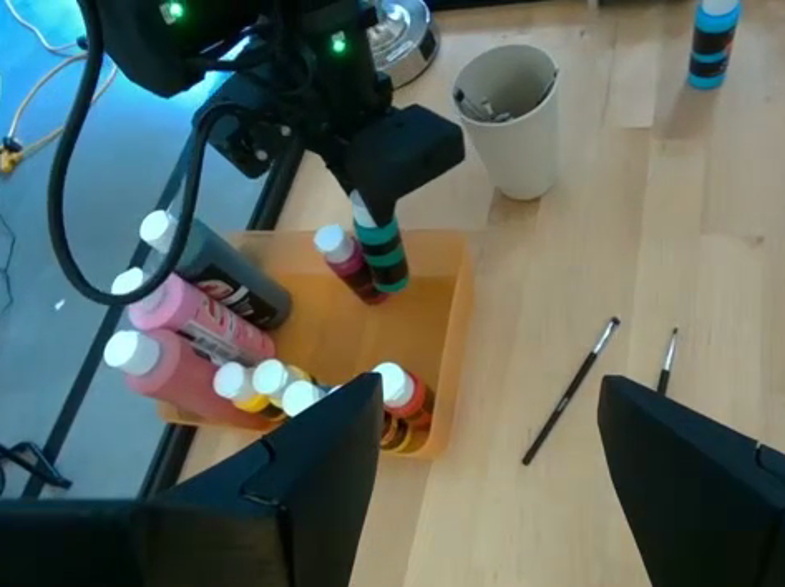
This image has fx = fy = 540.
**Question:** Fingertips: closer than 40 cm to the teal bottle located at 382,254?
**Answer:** yes

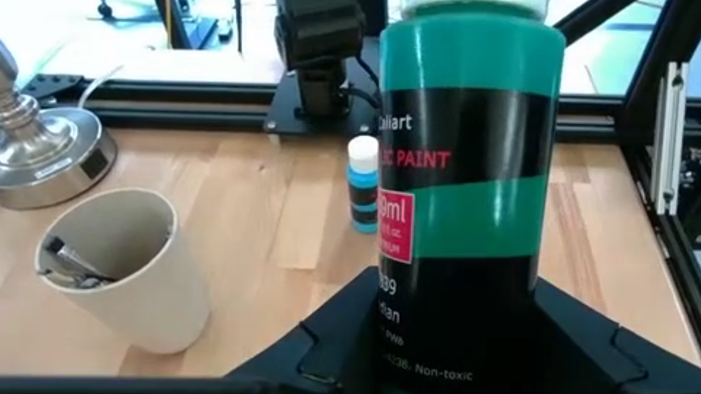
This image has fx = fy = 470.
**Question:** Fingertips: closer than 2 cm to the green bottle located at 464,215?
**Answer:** no

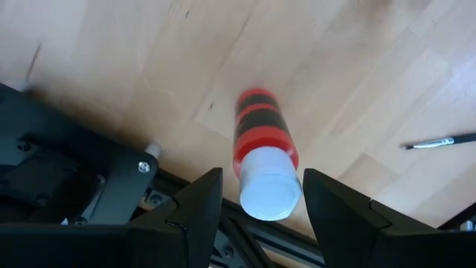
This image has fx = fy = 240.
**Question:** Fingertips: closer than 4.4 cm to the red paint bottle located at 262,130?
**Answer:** yes

